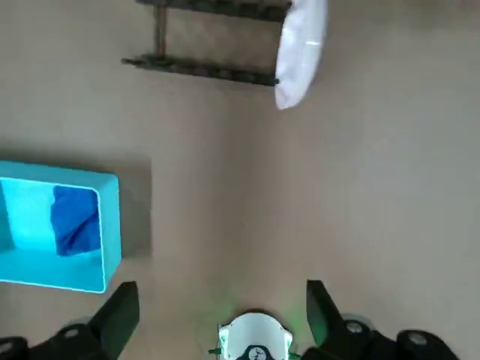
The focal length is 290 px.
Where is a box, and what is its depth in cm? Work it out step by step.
Location: (31, 260)
Opposite edges: (60, 168), (60, 287)
Size in pixels = 287 - 168 = 119 px
Actual size ≈ 25.0 cm
Distance from the camera = focal length × actual size / size in pixels = 290 × 25.0 / 119 = 60.9 cm
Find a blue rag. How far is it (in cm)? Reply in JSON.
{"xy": [76, 221], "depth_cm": 59.3}
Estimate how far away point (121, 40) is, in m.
0.525
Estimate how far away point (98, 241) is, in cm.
63.5
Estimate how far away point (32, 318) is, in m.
0.777
